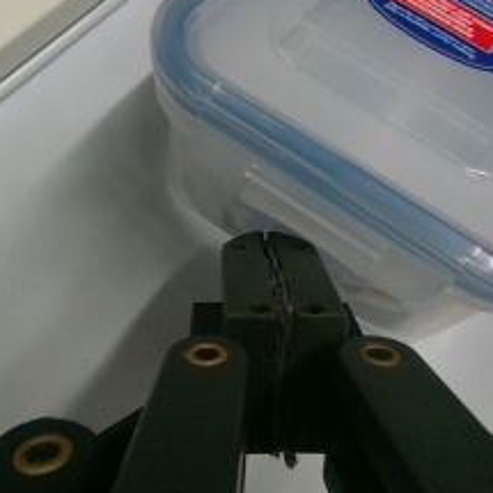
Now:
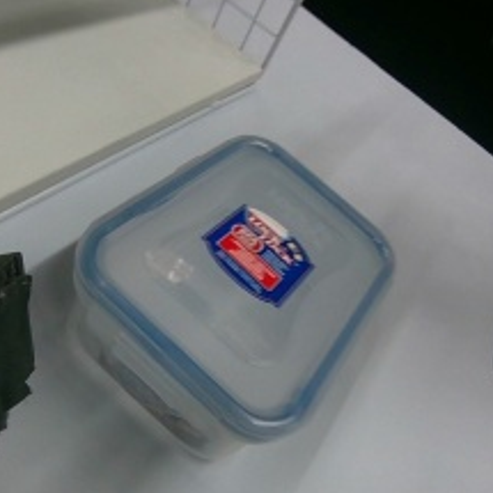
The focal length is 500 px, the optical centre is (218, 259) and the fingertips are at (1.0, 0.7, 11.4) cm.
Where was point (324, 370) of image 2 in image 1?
out of view
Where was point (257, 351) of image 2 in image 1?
[491, 155]
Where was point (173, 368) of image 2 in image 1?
[353, 202]
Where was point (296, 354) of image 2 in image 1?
out of view
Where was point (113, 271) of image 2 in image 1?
[219, 64]
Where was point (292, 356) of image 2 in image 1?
out of view
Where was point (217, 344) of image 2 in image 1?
[421, 151]
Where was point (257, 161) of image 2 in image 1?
out of view
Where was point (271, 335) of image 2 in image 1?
out of view
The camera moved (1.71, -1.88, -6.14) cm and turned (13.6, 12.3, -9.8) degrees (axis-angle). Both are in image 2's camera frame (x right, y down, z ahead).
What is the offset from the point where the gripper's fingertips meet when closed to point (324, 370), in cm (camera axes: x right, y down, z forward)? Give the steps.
In image 1: out of view, so can't triangulate
Depth by eye ≈ 16.6 cm
Right of the camera = (x - centre x) · depth / focal length = (324 - 218) · 16.6 / 500 = 3.5 cm
Down from the camera = (y - centre y) · depth / focal length = (370 - 259) · 16.6 / 500 = 3.7 cm
From the fingertips = (right, down, depth) - fingertips = (3.5, 3.7, 16.6) - (1.0, 0.7, 11.4) = (2.5, 3.0, 5.2) cm
Between the fingers? no
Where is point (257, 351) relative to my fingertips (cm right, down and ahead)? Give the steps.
In image 1: (491, 155)
Lens distortion: small
With the camera's turn undone = (491, 155) rotated by (-13.6, -12.3, 9.8) degrees = (365, 313)
Shift in x = 365 - 257 = 108 px
Pixels from centre = 365 - 218 = 147 px
Depth = (focal length · move right - pixels from centre · move ahead) / shift = (500 · 1.71 - 147 · (-6.14)) / 108 = (855 - (-902.58)) / 108 = 1757.58 / 108 = 16.3 cm
Right of the camera = (x - centre x) · depth / focal length = (257 - 218) · 16.3 / 500 = 1.3 cm
Down from the camera = (y - centre y) · depth / focal length = (351 - 259) · 16.3 / 500 = 3.0 cm
From the fingertips = (right, down, depth) - fingertips = (1.3, 3.0, 16.3) - (1.0, 0.7, 11.4) = (0.3, 2.3, 4.9) cm
Between the fingers? no
